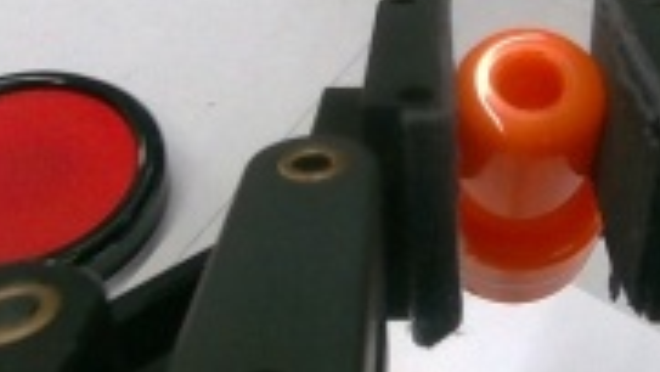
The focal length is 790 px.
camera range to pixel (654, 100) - 80 mm
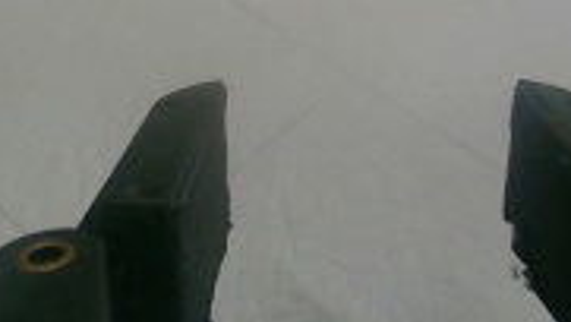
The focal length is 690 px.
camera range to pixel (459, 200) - 166 mm
